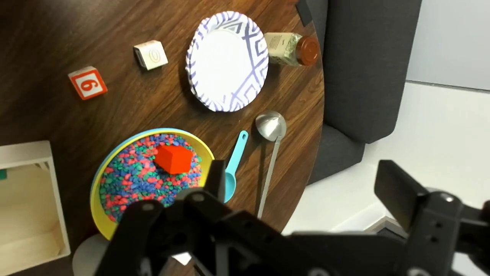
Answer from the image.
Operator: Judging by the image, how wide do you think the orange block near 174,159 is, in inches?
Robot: ~1.5 in
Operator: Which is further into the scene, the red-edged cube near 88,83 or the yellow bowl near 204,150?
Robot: the yellow bowl
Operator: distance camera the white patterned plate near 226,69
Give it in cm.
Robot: ~46.9 cm
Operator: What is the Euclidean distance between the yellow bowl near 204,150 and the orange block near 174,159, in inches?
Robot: ~2.5 in
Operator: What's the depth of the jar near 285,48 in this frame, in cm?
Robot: ~45.0 cm
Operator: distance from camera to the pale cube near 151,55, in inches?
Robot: ~14.6 in
